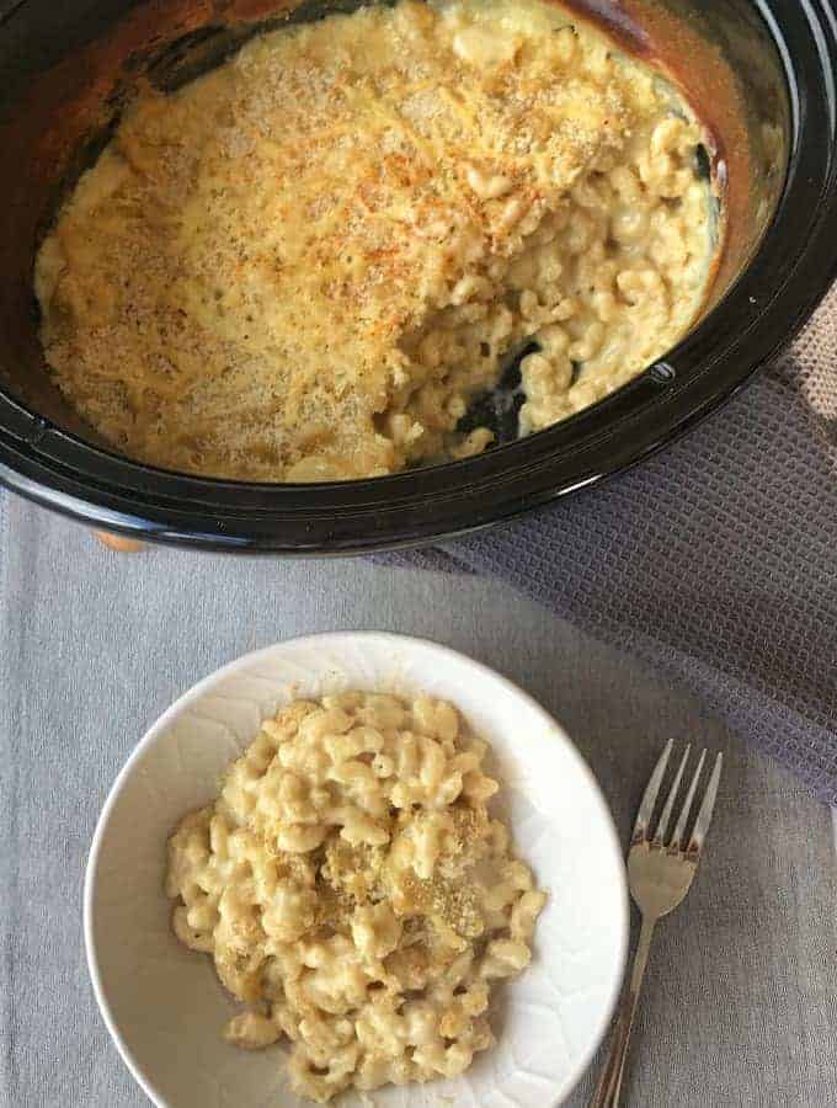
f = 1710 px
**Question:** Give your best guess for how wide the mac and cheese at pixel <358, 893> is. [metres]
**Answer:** 0.123 metres.

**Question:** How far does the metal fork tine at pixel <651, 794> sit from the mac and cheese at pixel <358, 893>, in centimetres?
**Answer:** 11.5 centimetres.

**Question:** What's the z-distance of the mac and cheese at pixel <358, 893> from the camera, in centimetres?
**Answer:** 58.7 centimetres.

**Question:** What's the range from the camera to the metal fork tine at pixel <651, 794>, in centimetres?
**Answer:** 62.2 centimetres.

